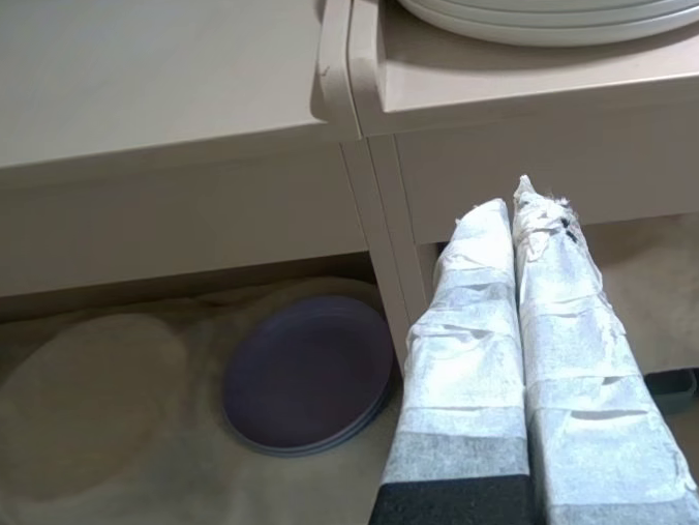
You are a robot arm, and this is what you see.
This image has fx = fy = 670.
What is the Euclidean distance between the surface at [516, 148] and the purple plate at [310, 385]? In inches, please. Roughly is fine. Best guess: 18 inches.
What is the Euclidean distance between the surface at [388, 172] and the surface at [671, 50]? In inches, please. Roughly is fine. Best guess: 6 inches.
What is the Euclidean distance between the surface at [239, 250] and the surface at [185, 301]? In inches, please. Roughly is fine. Best guess: 20 inches.
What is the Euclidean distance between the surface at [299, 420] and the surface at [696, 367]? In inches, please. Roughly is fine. Best guess: 16 inches.
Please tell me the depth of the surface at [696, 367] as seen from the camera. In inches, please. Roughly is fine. 25 inches.
